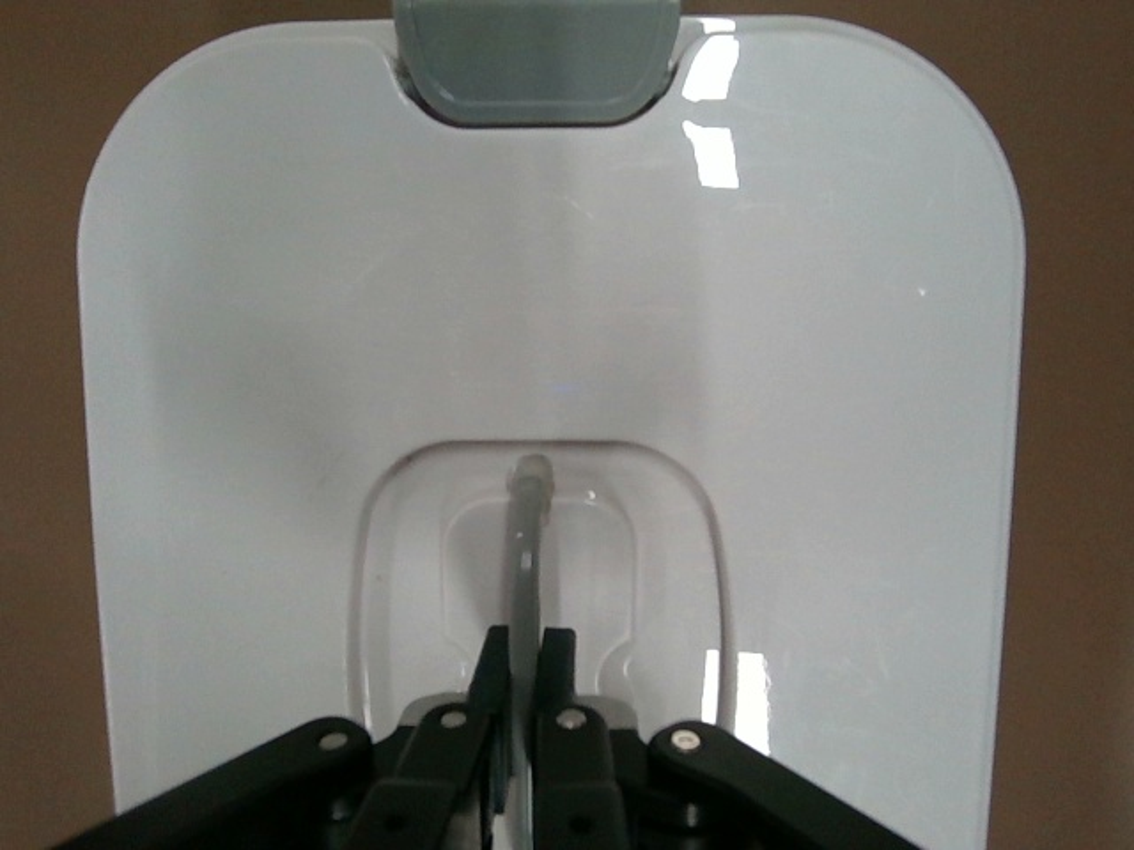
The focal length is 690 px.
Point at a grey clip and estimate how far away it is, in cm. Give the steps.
Position in the image: (534, 61)
Opposite edges: (397, 63), (672, 63)
Apparent size = 672 - 397 = 275 px
Actual size ≈ 5.9 cm
Distance = focal length * actual size / apparent size = 690 * 5.9 / 275 = 14.8 cm
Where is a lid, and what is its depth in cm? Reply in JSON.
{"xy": [551, 266], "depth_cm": 15.7}
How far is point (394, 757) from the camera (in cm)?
11.4
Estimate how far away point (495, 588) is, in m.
0.17
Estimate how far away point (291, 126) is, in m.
0.15
